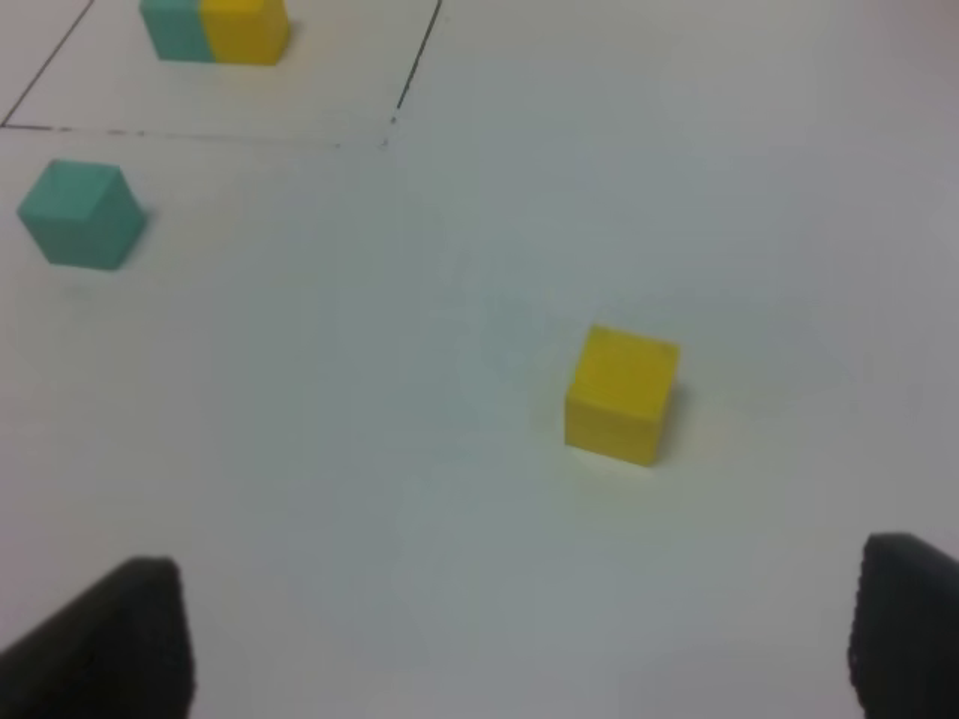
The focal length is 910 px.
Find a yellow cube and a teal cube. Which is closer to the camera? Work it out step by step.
Yellow cube: pixel (622, 393), depth ≈ 37.2 cm
Teal cube: pixel (83, 214), depth ≈ 45.5 cm
Depths: 37.2 < 45.5
Closer: yellow cube
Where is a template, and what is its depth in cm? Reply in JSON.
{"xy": [218, 27], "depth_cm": 56.3}
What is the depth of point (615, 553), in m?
0.36
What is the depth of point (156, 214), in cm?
50.2
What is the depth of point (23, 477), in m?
0.40
